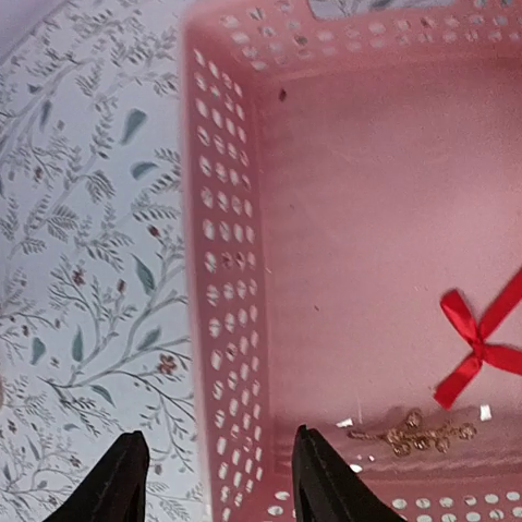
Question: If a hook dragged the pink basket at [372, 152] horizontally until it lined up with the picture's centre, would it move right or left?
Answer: left

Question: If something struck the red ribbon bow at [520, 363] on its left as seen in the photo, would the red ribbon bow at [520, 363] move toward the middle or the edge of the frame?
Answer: the edge

